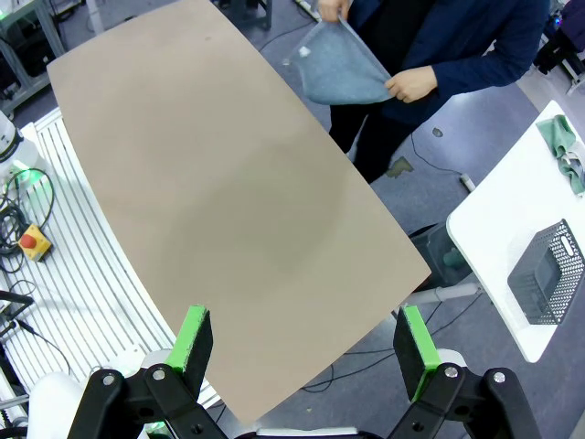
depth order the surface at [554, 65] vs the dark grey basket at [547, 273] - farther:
The surface at [554, 65]
